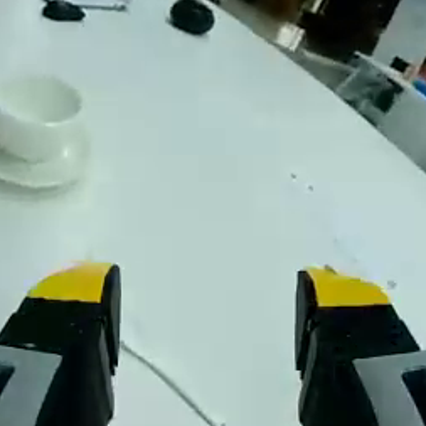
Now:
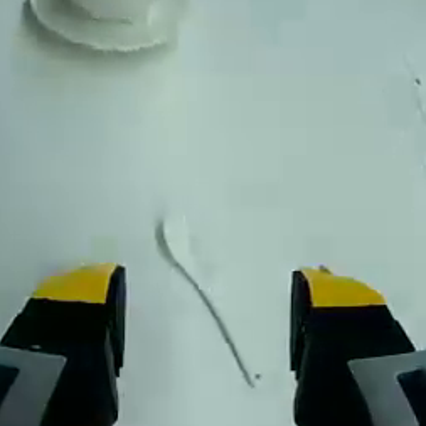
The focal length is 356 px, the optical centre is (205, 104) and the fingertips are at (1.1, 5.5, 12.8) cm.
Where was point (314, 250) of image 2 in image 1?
[239, 327]
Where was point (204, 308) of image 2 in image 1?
[157, 378]
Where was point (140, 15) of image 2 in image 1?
[57, 155]
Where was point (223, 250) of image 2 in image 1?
[163, 333]
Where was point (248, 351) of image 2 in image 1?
[208, 406]
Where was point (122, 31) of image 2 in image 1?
[42, 168]
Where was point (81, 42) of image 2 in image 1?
[8, 179]
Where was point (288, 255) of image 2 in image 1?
[223, 332]
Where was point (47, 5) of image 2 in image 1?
out of view
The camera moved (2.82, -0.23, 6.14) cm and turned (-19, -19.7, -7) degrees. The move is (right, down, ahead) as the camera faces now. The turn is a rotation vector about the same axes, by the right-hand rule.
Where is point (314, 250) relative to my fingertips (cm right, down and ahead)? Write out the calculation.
Same point in image 1: (239, 327)
Lens distortion: too large to triangulate
Depth ≈ 24.0 cm
Right of the camera ≈ 8.1 cm
Down from the camera ≈ 10.8 cm
From the fingertips = (right, down, depth) - fingertips = (8.1, 10.8, 24.0) - (1.1, 5.5, 12.8) = (7.0, 5.3, 11.2) cm
Between the fingers? no
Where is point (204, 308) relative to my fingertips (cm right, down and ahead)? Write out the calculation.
Same point in image 1: (157, 378)
Lens distortion: too large to triangulate
Depth ≈ 19.5 cm
Right of the camera ≈ 0.0 cm
Down from the camera ≈ 12.7 cm
From the fingertips = (right, down, depth) - fingertips = (0.0, 12.7, 19.5) - (1.1, 5.5, 12.8) = (-1.1, 7.2, 6.7) cm
Between the fingers? no
